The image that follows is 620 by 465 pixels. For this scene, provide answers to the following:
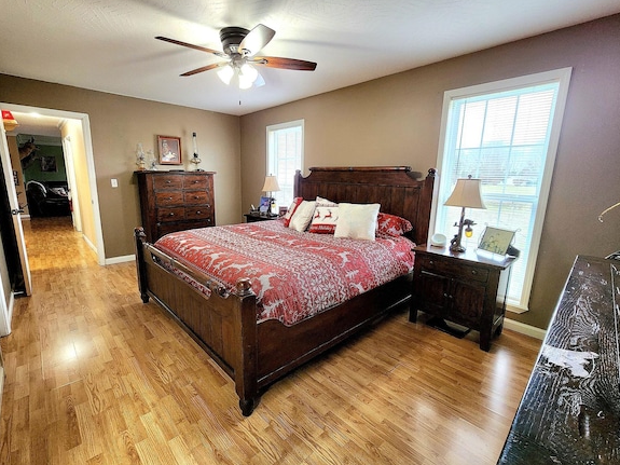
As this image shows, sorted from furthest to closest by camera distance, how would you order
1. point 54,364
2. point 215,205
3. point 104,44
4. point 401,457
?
point 215,205 → point 104,44 → point 54,364 → point 401,457

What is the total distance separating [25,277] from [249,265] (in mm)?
2859

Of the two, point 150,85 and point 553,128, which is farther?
point 150,85

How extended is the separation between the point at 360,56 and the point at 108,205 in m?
3.91

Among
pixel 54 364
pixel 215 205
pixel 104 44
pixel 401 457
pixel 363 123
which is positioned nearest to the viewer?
pixel 401 457

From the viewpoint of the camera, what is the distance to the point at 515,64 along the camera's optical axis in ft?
8.02

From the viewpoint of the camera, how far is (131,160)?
13.9 ft

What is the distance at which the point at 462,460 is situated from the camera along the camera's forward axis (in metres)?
1.46

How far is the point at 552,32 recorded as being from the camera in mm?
2267

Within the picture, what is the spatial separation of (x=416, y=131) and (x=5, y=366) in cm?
397

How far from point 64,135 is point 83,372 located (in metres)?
6.30

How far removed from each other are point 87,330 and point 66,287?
133cm

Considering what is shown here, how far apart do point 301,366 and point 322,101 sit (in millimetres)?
3317

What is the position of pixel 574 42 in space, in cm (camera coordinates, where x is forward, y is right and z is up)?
(220, 194, 140)

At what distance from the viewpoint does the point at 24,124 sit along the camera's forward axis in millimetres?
6175

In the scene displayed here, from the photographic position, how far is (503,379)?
2.04m

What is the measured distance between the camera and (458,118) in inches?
111

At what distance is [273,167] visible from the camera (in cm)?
494

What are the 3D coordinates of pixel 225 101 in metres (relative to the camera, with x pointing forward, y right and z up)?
(4.37, -1.29, 1.99)

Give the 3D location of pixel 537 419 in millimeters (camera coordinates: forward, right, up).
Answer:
(593, 446, -367)

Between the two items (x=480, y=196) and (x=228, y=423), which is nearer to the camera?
(x=228, y=423)

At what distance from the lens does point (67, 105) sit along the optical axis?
3616mm

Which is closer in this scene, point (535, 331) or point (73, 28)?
point (73, 28)
